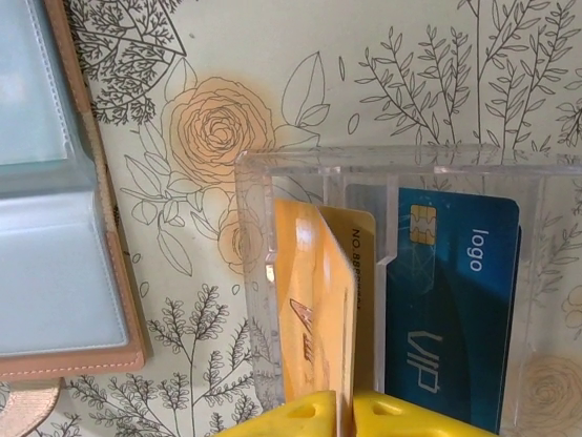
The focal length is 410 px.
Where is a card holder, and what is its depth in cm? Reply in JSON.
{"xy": [68, 317], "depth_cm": 15.7}
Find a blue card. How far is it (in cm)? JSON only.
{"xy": [452, 275], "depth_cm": 11.5}
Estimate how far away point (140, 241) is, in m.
0.159
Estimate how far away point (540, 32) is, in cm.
13.9
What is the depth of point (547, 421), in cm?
18.6
